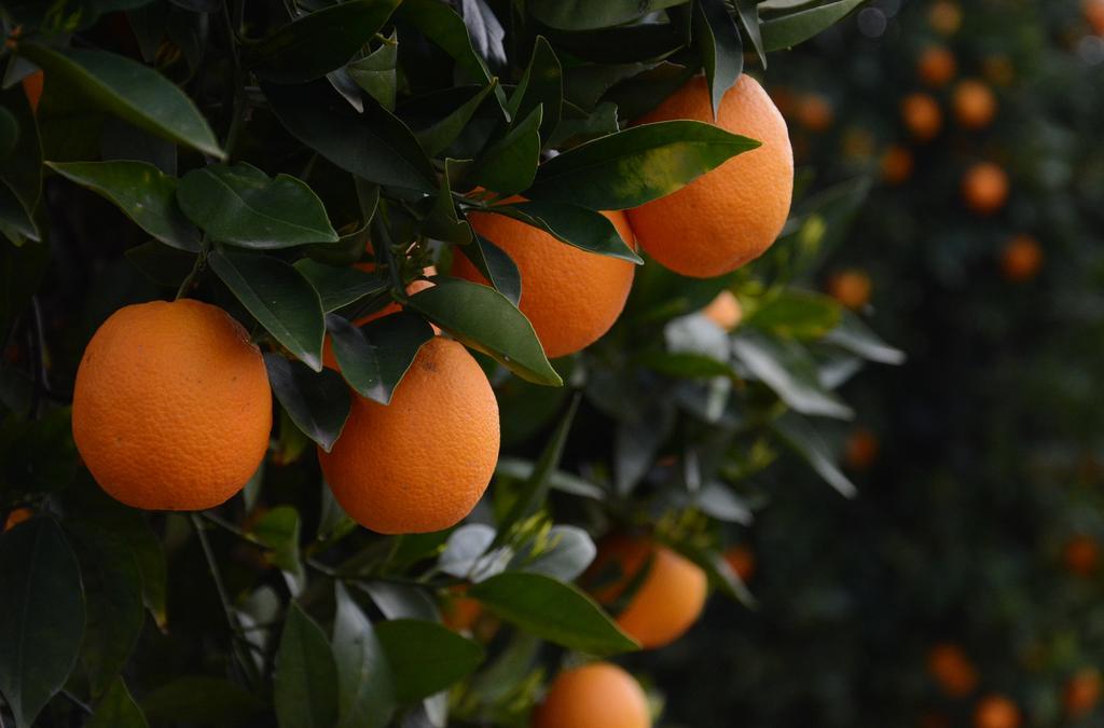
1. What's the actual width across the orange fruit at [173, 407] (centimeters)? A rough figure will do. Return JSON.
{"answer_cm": 8}
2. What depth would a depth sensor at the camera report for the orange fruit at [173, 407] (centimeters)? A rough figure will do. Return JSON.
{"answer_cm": 64}
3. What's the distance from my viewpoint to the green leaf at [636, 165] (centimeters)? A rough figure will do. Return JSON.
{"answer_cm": 69}
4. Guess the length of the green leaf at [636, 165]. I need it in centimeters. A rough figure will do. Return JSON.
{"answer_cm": 9}
